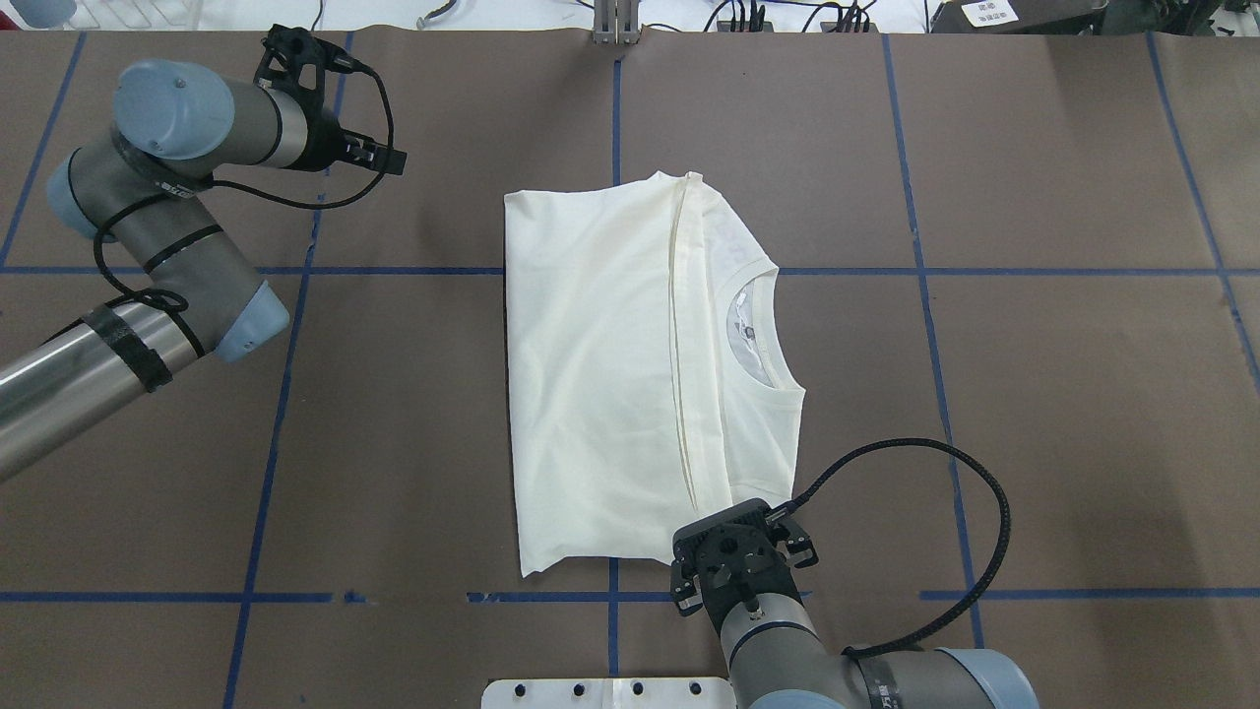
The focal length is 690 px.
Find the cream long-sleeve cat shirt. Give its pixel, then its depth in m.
(656, 402), 0.826 m
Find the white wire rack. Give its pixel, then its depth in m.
(89, 14), 1.157 m
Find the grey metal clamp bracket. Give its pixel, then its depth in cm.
(615, 22), 99.0 cm
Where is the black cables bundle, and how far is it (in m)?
(850, 17), 1.125 m
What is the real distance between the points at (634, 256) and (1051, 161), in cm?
61.2
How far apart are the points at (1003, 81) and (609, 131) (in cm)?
59.0
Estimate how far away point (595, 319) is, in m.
0.852
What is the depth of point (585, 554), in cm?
76.4
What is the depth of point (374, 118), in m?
0.976
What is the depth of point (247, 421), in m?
0.822
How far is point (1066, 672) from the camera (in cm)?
73.7
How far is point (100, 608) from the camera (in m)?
0.743
